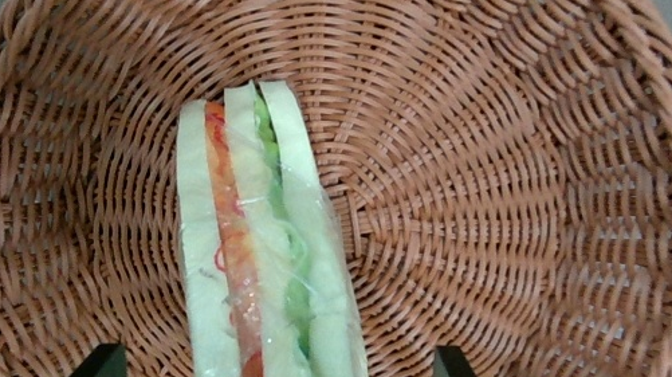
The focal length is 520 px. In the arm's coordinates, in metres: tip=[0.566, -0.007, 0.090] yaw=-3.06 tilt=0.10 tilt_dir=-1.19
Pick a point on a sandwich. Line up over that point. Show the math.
Sandwich: at (272, 302)
Where the gripper would land: (284, 353)
Offset right in the picture ≈ -0.001 m
Offset up in the picture ≈ 0.020 m
Picture right, in the arm's axes = (cos(yaw), sin(yaw)) = (cos(-3.06), sin(-3.06)) = (-0.997, -0.082)
Picture up, in the arm's axes = (-sin(yaw), cos(yaw)) = (0.082, -0.997)
Move = offset right × picture right + offset up × picture up = -0.001 × (-0.997, -0.082) + 0.020 × (0.082, -0.997) = (0.003, -0.020) m
Goal = tip + move = (0.566, -0.007) + (0.003, -0.020) = (0.569, -0.027) m
Length of the move = √(0.003² + (-0.020)²) = 0.02022 m
Lined up to begin with (within 0.02 m)? 0.02022 ≥ 0.02, so no
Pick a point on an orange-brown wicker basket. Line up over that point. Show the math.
Orange-brown wicker basket: at (534, 126)
Where the gripper would land: (284, 353)
Offset right in the picture ≈ 0.105 m
Offset up in the picture ≈ 0.073 m
Picture right, in the arm's axes = (cos(yaw), sin(yaw)) = (cos(-3.06), sin(-3.06)) = (-0.997, -0.082)
Picture up, in the arm's axes = (-sin(yaw), cos(yaw)) = (0.082, -0.997)
Move = offset right × picture right + offset up × picture up = 0.105 × (-0.997, -0.082) + 0.073 × (0.082, -0.997) = (-0.099, -0.081) m
Goal = tip + move = (0.566, -0.007) + (-0.099, -0.081) = (0.467, -0.088) m
Length of the move = √((-0.099)² + (-0.081)²) = 0.128 m
Lined up to begin with (within 0.02 m)? 0.128 ≥ 0.02, so no
